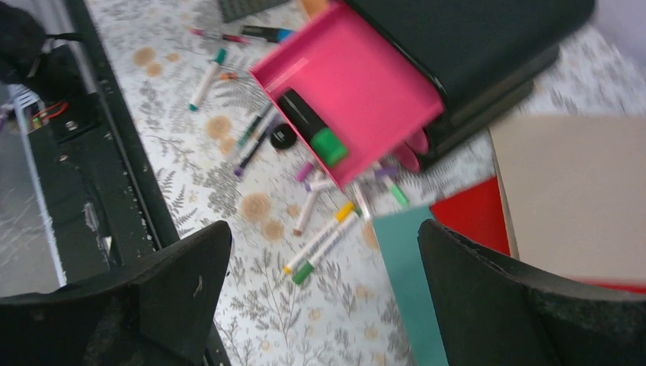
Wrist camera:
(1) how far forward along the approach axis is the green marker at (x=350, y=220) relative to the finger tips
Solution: 15.8 cm
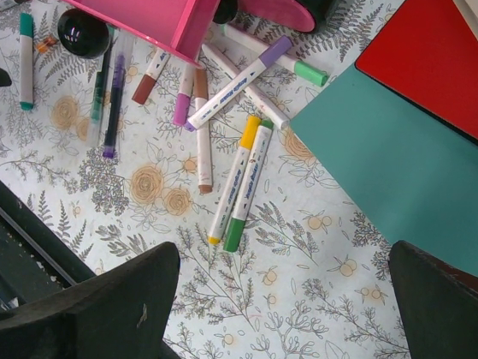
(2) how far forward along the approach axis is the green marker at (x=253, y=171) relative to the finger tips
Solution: 15.3 cm
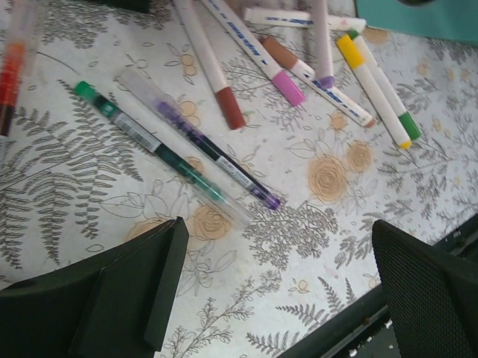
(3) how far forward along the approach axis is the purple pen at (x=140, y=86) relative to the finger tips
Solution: 10.3 cm
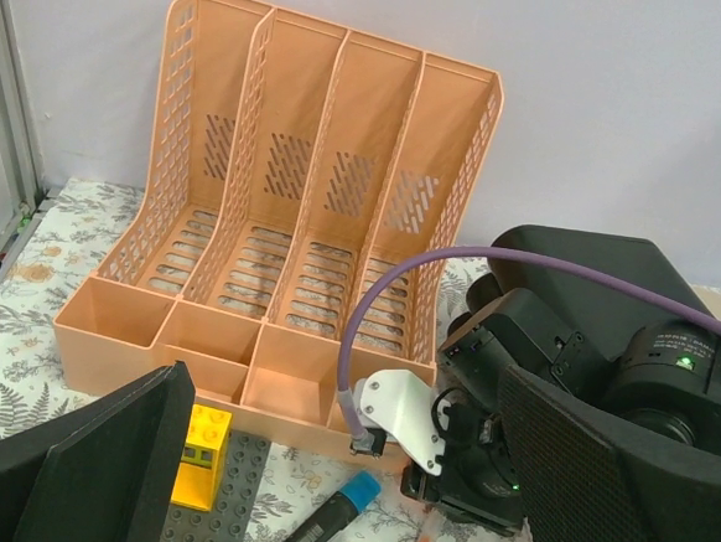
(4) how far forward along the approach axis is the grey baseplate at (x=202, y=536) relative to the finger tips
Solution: 4.7 cm
